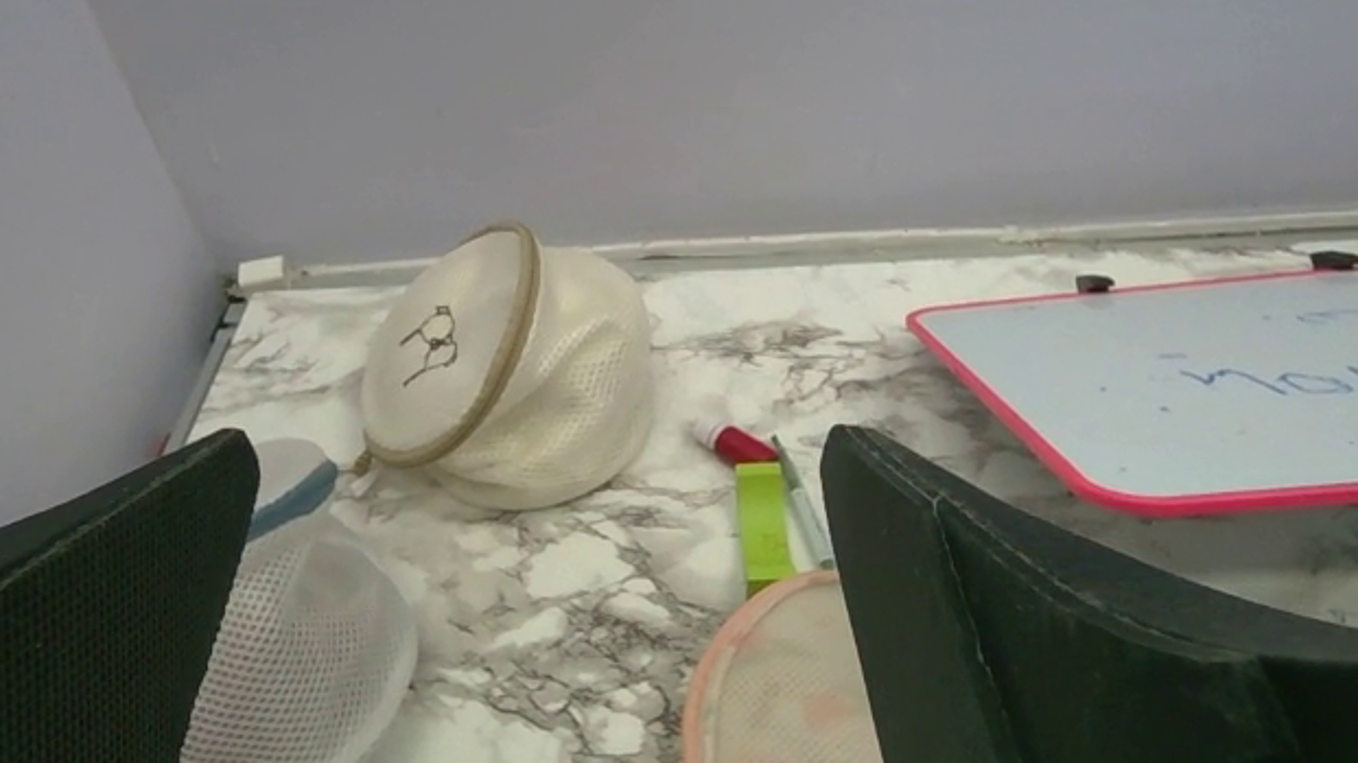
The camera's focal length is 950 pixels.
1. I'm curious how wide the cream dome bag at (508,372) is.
17.9 centimetres.
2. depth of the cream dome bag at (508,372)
49.2 centimetres.
